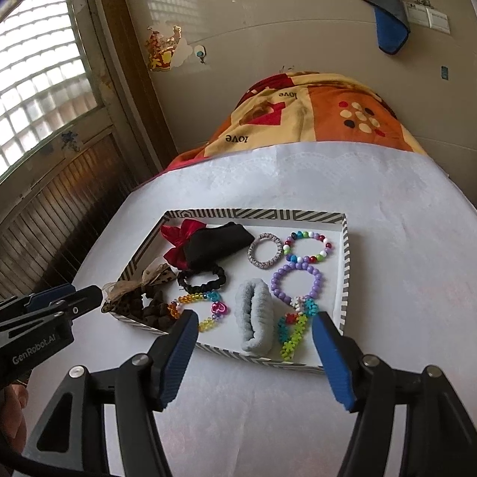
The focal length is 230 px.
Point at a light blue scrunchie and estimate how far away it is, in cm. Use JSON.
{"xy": [256, 318], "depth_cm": 22.9}
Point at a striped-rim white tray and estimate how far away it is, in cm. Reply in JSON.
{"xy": [345, 276], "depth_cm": 26.0}
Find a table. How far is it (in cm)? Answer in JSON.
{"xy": [413, 261], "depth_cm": 27.8}
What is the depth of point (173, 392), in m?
0.073
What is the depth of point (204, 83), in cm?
60.5
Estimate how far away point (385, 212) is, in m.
0.348
